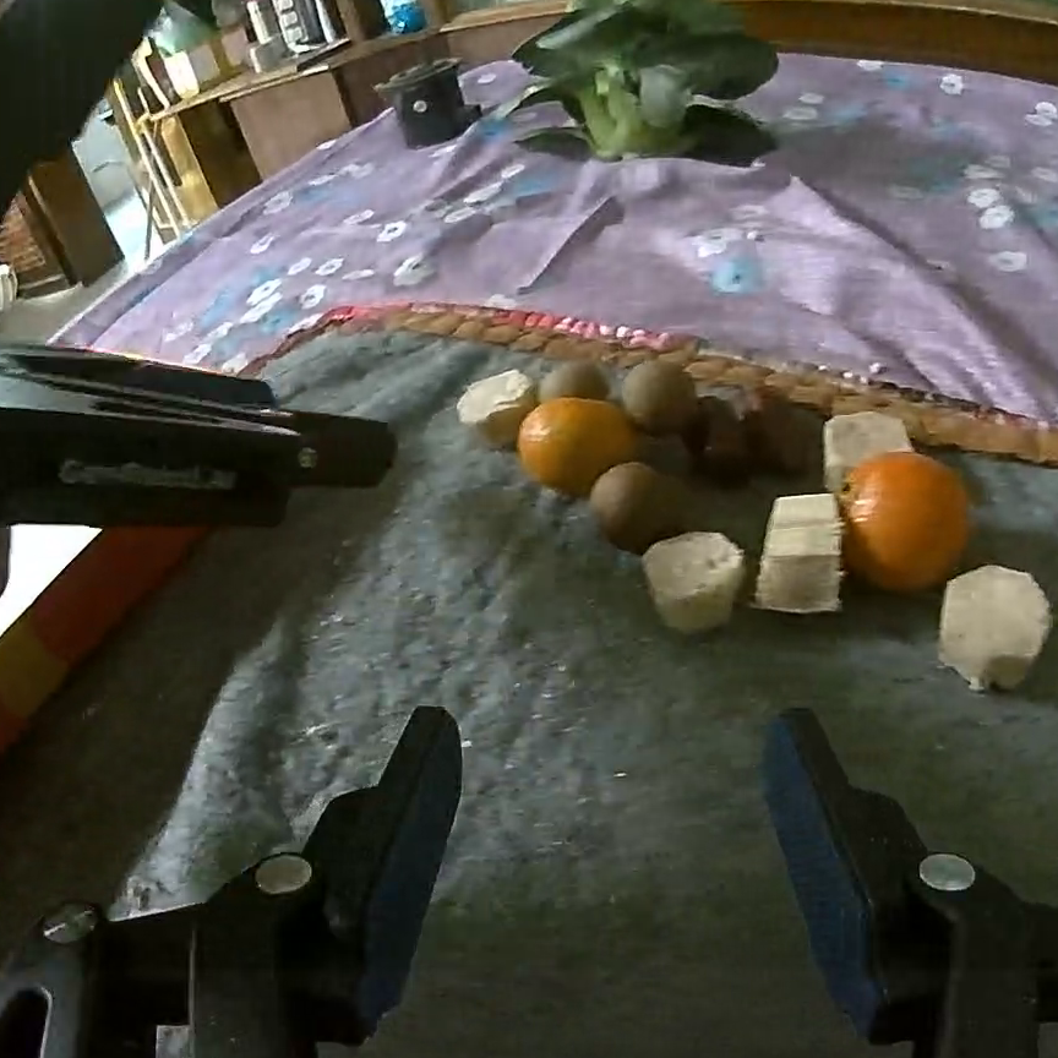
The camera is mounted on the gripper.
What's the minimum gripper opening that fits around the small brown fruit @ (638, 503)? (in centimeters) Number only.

2.3

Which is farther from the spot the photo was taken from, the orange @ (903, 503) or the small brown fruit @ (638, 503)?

small brown fruit

